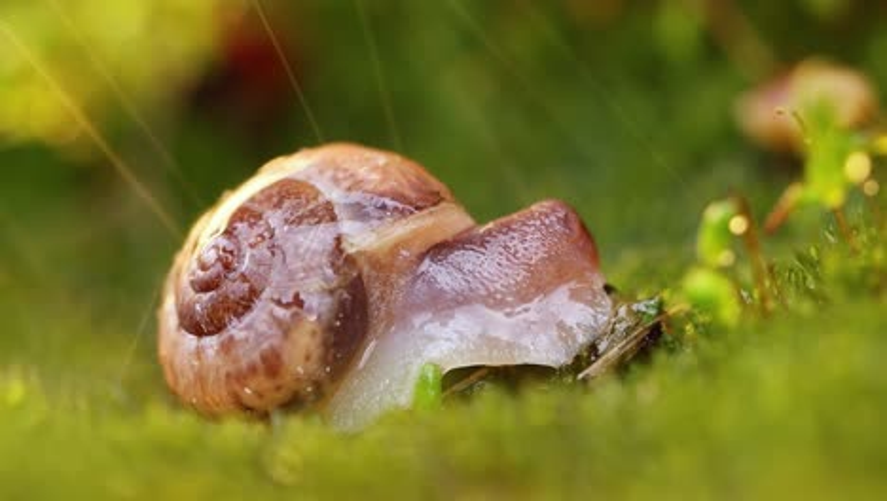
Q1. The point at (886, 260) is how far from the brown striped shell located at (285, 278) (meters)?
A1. about 0.044 m

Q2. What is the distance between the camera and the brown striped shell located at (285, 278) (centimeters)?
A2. about 14.0 cm

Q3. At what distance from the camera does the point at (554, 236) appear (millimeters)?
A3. about 142 mm

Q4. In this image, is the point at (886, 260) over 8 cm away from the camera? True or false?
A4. true

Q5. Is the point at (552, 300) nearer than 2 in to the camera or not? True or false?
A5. false

